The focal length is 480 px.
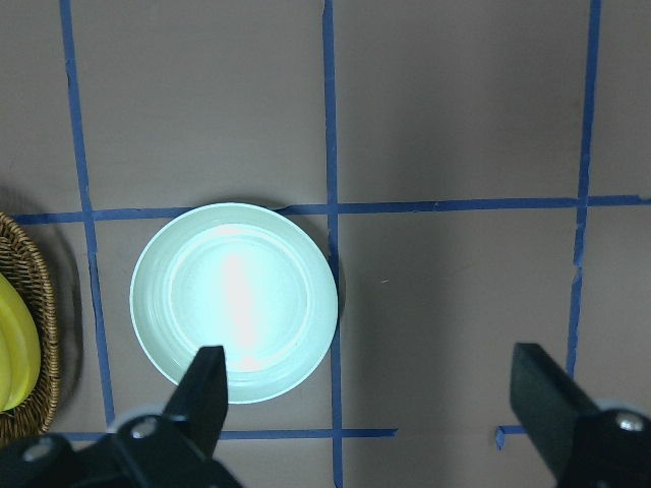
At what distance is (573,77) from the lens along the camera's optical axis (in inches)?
17.08

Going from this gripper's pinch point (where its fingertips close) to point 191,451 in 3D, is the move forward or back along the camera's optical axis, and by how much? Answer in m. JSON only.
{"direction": "back", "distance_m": 0.065}

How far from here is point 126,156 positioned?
45.1 cm

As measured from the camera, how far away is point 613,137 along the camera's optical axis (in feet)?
1.451

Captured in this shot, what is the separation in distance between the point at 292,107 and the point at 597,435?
39.1 cm

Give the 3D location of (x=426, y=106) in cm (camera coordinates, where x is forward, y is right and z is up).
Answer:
(44.0, 8.6, 12.6)

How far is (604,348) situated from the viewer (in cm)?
47.8

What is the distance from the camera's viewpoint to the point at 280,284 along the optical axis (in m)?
0.464

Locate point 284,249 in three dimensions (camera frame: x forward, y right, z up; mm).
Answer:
(454, -47, -7)

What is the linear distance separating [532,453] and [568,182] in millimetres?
284

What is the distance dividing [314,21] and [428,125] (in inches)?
5.49

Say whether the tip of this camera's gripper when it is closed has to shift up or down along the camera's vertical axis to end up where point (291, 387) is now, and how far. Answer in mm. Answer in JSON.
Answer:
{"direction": "down", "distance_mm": 102}

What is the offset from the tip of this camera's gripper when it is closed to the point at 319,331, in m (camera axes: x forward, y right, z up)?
(0.301, -0.025, -0.048)

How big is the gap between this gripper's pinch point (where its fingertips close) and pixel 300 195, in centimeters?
31.0

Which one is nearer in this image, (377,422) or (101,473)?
(101,473)

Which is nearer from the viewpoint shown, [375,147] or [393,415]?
[375,147]

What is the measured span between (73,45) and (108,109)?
6.4 centimetres

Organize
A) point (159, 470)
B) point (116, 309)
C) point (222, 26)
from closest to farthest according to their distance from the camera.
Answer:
point (159, 470) < point (222, 26) < point (116, 309)

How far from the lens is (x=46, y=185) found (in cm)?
45.7

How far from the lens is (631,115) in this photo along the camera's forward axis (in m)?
0.439

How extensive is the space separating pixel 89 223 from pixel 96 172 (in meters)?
0.050

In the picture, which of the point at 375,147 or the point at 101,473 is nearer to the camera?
the point at 101,473

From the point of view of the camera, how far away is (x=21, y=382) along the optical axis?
446 mm

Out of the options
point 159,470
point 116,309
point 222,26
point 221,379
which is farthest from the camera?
point 116,309

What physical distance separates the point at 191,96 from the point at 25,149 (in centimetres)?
16.9

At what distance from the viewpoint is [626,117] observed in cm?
43.9

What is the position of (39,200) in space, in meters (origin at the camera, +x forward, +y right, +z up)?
(0.459, -0.285, 0.040)
